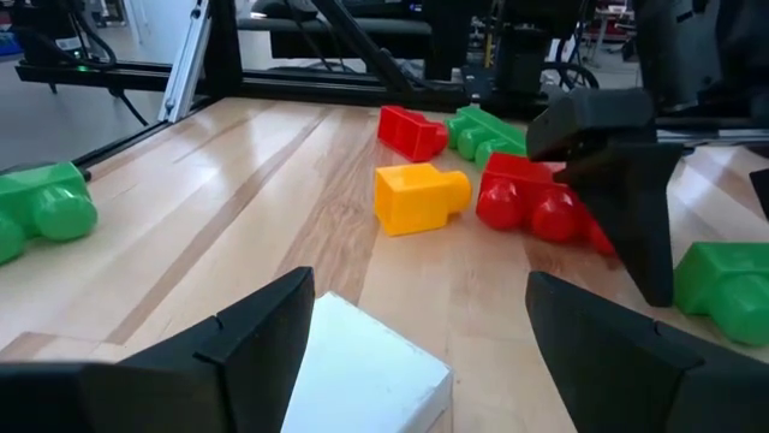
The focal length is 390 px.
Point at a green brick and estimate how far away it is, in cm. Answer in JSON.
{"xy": [482, 136], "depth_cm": 32.0}
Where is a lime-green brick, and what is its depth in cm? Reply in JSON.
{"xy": [722, 271], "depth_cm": 16.9}
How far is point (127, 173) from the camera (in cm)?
29.2
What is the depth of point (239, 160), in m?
0.321
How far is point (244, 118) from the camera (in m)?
0.416
